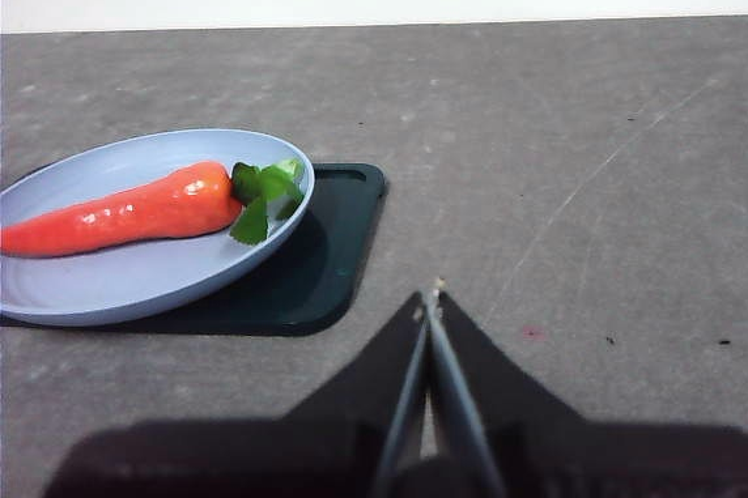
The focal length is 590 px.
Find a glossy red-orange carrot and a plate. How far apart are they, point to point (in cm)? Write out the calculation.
Glossy red-orange carrot: at (190, 201), depth ≈ 33.7 cm
Plate: at (135, 280), depth ≈ 32.6 cm
Difference across the image ≈ 5.0 cm
Depth difference = 33.7 - 32.6 = 1.1 cm
Total distance = √(difference across the image² + depth difference²) = √(5.0² + 1.1²) = 5.1 cm
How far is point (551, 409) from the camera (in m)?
0.082
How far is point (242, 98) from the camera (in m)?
0.565
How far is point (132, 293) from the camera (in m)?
0.317
